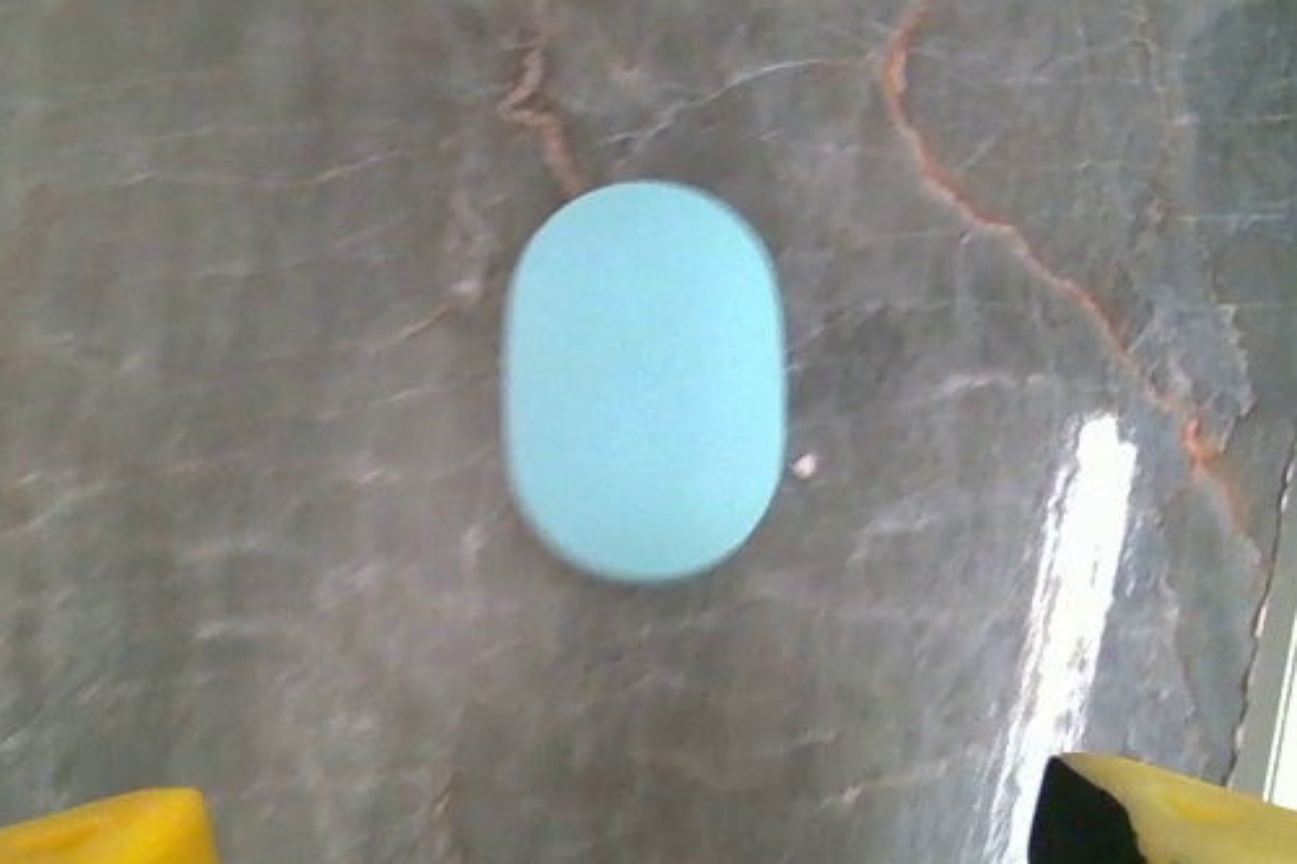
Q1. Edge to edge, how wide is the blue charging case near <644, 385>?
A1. Something like 4 cm.

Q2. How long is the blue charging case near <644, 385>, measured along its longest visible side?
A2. Estimated 6 cm.

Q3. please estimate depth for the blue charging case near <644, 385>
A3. Roughly 15 cm.

